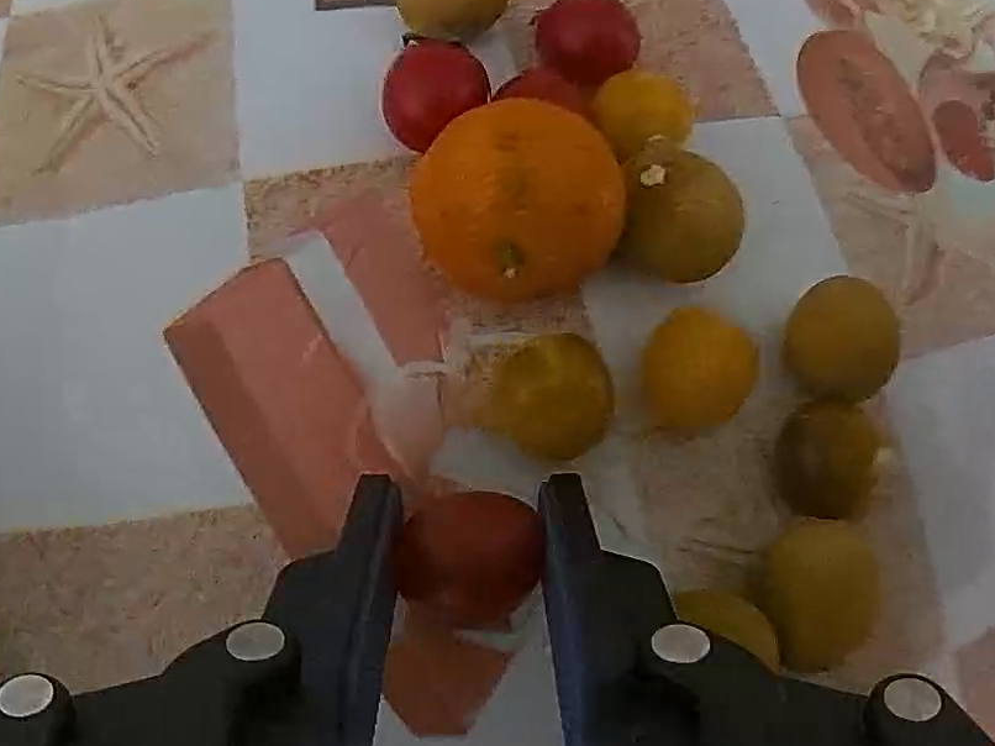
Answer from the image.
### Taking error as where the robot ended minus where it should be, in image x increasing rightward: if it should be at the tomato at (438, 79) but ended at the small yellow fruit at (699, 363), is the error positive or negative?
positive

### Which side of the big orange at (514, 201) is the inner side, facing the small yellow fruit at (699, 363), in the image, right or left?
right

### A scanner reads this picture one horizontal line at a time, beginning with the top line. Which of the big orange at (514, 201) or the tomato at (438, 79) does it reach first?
the tomato

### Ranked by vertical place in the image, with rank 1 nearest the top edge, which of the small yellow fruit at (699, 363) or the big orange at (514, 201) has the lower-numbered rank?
the big orange

